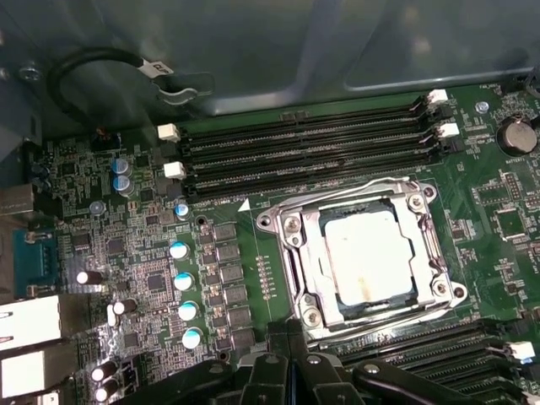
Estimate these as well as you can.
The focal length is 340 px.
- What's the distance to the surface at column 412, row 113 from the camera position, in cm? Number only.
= 19.3
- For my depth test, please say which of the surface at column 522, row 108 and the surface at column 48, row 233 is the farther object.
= surface at column 522, row 108
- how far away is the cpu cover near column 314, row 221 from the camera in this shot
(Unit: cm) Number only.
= 17.2
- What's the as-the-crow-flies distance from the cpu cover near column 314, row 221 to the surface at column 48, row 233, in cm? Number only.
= 13.1
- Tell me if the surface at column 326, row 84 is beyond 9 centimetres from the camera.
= Yes.
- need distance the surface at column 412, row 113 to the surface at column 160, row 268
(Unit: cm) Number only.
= 16.3
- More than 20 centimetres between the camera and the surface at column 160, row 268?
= No.
